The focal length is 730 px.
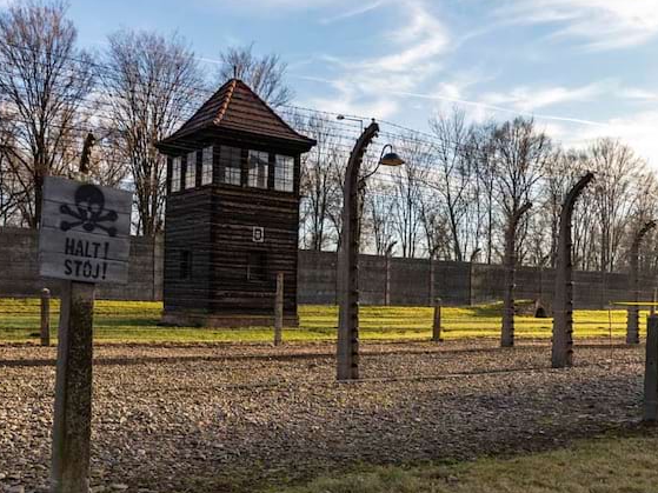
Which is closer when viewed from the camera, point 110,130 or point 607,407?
point 607,407

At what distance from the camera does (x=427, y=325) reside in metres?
26.3

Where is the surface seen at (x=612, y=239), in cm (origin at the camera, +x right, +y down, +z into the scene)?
(2235, -56, 5706)

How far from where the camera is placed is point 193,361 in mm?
13033

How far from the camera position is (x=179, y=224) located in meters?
24.0

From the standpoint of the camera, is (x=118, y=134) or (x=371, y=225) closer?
(x=118, y=134)

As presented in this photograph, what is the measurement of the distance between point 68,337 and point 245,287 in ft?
60.0

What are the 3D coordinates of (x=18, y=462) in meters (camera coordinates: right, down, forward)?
(-2.39, 1.67, 5.66)

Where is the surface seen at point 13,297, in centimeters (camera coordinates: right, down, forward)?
(-1132, 182, 2646)

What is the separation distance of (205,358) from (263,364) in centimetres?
127

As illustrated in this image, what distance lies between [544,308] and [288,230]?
1632 centimetres

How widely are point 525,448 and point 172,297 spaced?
62.4 ft

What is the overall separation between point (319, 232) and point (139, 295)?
62.1ft

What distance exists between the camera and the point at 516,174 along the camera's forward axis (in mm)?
53533

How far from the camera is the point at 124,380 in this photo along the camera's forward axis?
10.4m

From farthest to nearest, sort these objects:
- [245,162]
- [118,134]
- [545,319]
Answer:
[118,134] > [545,319] > [245,162]

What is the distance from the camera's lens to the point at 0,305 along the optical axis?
82.9 ft

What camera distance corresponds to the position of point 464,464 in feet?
18.1

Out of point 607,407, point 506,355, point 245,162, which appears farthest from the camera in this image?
point 245,162

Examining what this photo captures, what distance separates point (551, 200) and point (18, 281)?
38484 mm

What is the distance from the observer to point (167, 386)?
32.3ft

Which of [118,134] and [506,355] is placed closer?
[506,355]

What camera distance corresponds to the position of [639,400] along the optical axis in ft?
30.8
